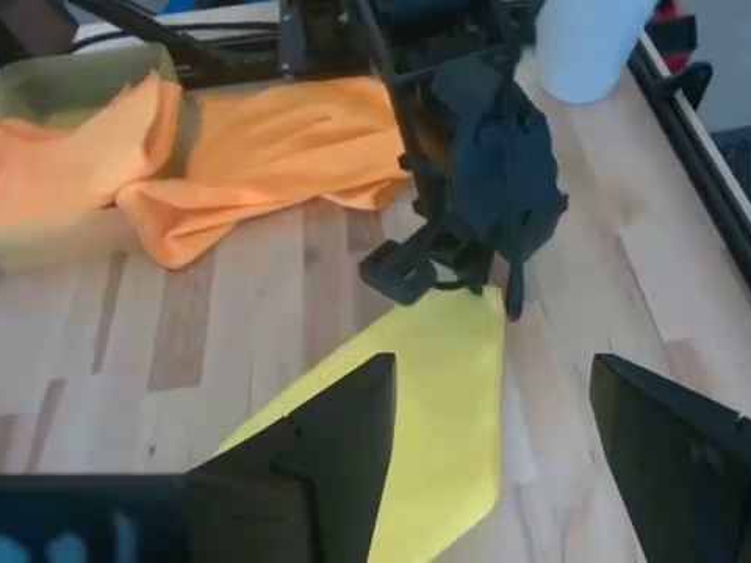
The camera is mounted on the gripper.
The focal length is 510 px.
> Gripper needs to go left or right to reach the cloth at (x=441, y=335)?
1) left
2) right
1) left
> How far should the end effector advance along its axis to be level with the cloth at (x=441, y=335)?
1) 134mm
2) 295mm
2) 295mm
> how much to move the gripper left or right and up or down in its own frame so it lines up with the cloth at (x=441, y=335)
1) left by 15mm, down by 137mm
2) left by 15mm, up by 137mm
1) left by 15mm, down by 137mm
